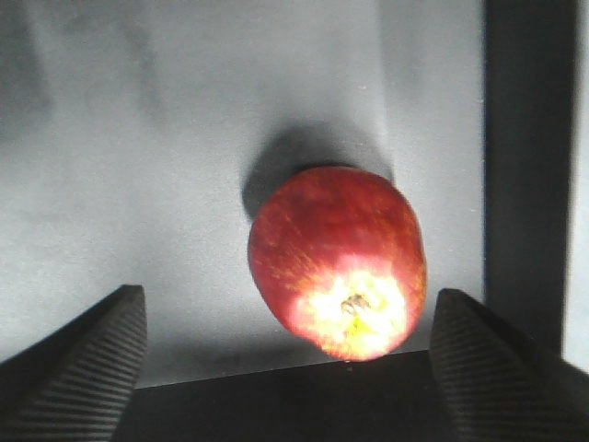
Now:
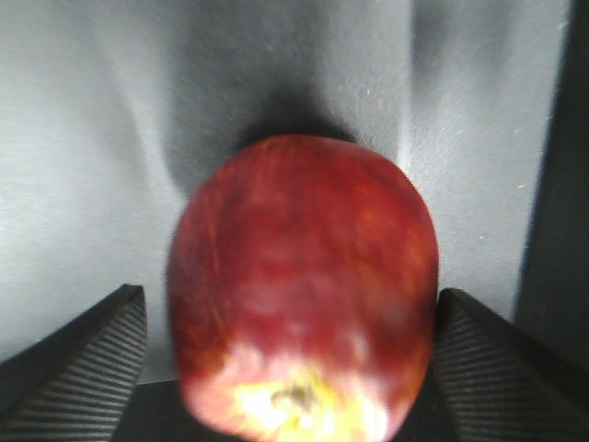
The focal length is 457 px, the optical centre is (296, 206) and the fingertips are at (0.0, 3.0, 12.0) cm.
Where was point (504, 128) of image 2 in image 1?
[454, 168]
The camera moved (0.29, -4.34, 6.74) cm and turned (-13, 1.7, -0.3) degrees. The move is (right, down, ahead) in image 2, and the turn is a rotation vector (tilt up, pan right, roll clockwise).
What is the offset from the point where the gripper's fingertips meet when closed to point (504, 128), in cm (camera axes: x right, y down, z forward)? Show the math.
Same point in image 1: (454, 168)
Lens distortion: small
With the camera's turn undone = (454, 168) rotated by (13, -1.7, 0.3) degrees = (446, 61)
Disparity in y = 61 - 128 = -67 px
Pixels from centre = 61 - 206 = -145 px
Depth = (focal length · move down - pixels from centre · move ahead) / disparity = (457 · (-4.34) - (-145) · 6.74) / (-67) = (-1983.38 - (-977.3)) / (-67) = -1006.08 / (-67) = 15.0 cm
Right of the camera = (x - centre x) · depth / focal length = (504 - 296) · 15.0 / 457 = 6.8 cm
Down from the camera = (y - centre y) · depth / focal length = (128 - 206) · 15.0 / 457 = -2.6 cm
Offset = (right, down, depth) - fingertips = (6.8, -2.6, 15.0) - (0.0, 3.0, 12.0) = (6.8, -5.6, 3.0) cm
Would the fingertips close on that exact spot? no
